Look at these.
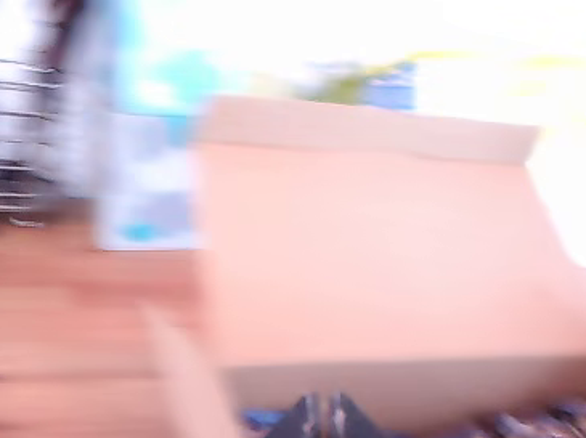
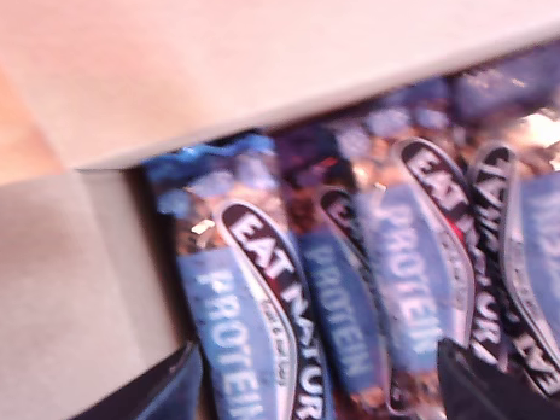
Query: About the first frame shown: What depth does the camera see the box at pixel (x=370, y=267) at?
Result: 38.1 cm
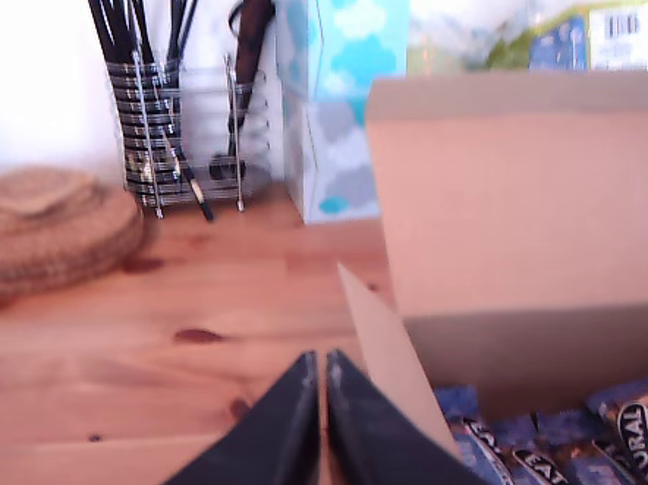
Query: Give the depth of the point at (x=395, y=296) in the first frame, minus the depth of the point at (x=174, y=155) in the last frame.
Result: -27.7 cm
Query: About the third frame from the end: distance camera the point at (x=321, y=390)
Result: 35.8 cm
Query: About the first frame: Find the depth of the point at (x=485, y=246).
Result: 41.9 cm
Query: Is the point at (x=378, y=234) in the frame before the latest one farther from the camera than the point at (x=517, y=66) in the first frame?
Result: no
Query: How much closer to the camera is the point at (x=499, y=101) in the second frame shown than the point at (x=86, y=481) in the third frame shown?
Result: 16.4 cm
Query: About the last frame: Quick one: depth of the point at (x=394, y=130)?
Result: 38.8 cm
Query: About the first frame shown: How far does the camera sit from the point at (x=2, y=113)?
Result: 61.1 cm
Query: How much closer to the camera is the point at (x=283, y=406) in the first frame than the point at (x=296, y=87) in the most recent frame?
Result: 26.3 cm
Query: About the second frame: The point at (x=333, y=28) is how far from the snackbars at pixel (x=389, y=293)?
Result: 9.7 cm
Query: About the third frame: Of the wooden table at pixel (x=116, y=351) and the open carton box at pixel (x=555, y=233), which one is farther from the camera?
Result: the wooden table
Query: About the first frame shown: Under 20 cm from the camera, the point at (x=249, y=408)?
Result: no
